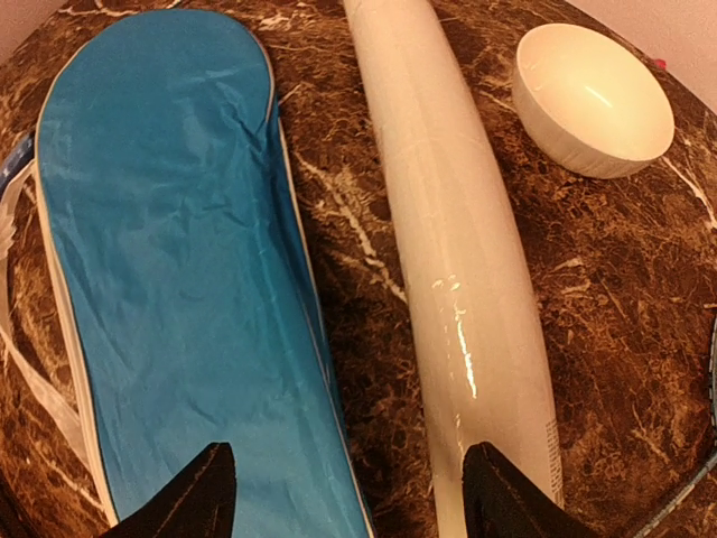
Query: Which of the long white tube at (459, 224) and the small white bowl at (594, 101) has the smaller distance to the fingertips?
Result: It would be the long white tube.
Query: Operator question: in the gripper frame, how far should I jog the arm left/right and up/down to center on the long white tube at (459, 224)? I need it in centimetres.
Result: Go 5.1 cm to the right and 3.2 cm up.
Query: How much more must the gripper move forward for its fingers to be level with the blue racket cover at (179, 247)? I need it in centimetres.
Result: It's 14.4 cm.
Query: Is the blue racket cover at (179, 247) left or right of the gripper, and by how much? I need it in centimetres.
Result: 10.5 cm to the left, approximately.
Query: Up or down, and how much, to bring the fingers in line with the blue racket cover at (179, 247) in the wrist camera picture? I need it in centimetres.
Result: Go 0.4 cm up.
